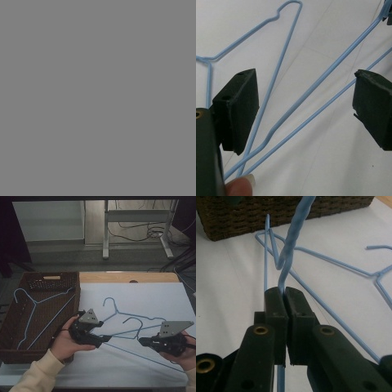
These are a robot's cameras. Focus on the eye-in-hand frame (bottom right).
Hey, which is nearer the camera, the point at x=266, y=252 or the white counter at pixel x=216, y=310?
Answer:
white counter at pixel x=216, y=310
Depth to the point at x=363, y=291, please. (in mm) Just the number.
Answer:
291
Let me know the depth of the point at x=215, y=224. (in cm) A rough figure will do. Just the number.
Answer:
29
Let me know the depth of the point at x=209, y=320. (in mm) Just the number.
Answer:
225
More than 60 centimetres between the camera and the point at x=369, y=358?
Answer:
No.
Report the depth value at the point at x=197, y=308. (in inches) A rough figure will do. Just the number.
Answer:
9
